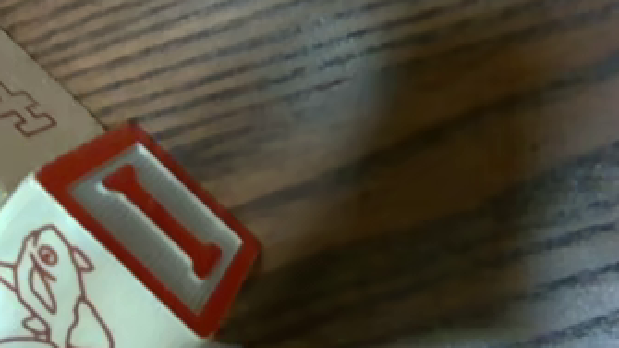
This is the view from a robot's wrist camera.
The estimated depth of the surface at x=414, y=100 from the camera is 9 centimeters.
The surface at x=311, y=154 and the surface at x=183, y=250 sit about 3 centimeters from each other.
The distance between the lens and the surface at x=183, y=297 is 7 centimeters.
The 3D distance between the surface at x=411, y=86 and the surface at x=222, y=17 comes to 3 centimeters.
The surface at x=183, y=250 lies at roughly 8 centimeters from the camera.
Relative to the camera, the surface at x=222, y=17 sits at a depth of 9 centimeters.
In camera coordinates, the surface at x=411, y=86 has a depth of 9 centimeters.
